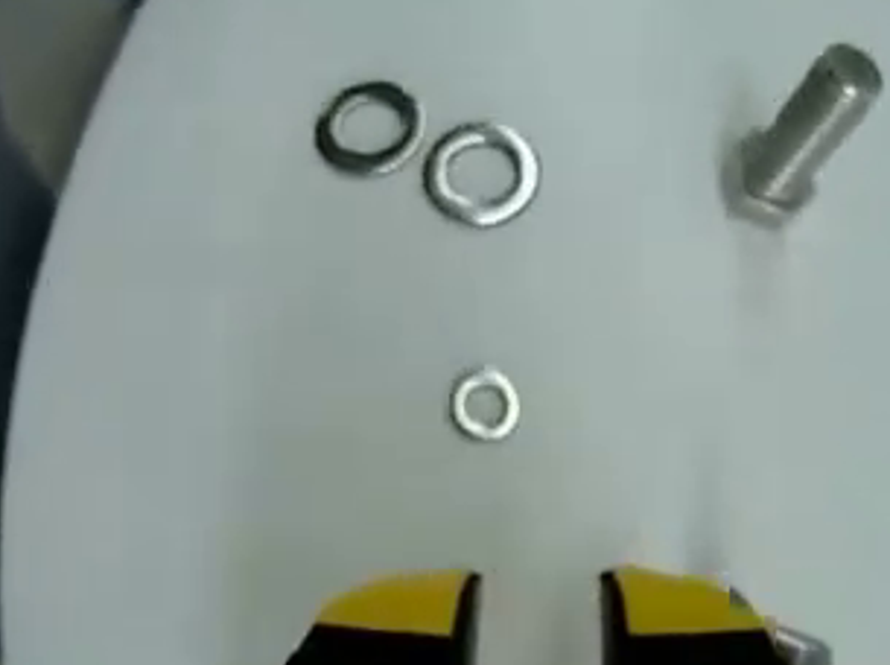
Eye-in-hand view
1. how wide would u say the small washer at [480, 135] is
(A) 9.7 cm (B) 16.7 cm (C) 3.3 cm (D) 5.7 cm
C
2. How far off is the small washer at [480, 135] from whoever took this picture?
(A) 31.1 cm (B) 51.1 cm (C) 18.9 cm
C
